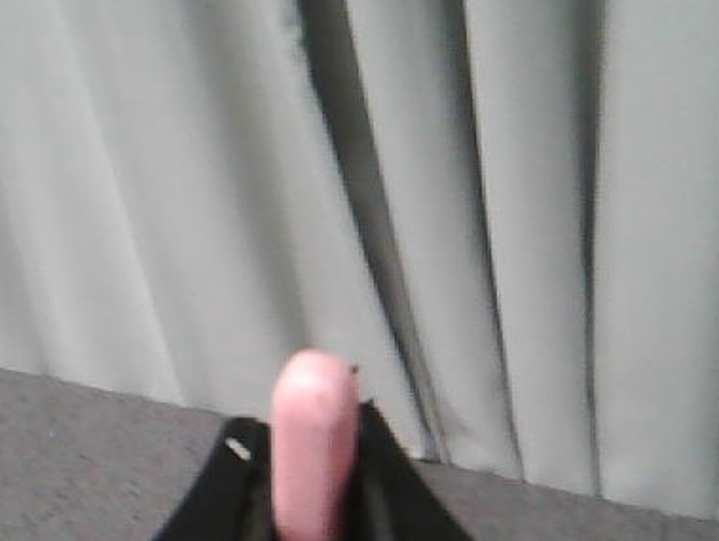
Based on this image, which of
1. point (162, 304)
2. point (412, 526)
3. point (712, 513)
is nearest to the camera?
point (412, 526)

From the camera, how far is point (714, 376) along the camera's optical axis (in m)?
0.55

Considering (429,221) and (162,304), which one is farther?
(162,304)

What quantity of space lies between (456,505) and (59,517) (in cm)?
26.8

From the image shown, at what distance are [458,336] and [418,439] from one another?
0.10 meters

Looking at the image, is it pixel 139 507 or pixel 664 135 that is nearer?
pixel 664 135

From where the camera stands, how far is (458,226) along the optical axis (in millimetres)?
556

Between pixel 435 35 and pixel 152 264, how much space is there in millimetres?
273

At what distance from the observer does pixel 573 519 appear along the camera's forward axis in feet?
2.02

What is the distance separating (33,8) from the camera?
1.889ft

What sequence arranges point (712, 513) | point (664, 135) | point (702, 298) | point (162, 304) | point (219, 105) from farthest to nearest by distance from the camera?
1. point (162, 304)
2. point (712, 513)
3. point (219, 105)
4. point (702, 298)
5. point (664, 135)

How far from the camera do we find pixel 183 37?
1.779ft

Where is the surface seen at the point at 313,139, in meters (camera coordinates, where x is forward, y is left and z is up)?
(0.540, 0.026, 0.076)

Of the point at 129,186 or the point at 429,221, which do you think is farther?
the point at 129,186

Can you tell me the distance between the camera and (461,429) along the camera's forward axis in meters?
0.64

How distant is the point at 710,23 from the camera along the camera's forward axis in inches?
17.58

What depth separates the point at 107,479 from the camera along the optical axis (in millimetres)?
665

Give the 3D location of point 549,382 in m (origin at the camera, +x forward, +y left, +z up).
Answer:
(0.595, -0.117, -0.069)

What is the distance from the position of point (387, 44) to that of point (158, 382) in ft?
1.17

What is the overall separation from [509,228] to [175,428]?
12.37 inches

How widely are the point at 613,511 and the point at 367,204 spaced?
0.25 metres

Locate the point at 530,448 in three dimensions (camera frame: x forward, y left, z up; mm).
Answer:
(631, -111, -116)

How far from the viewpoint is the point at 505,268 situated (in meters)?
0.56
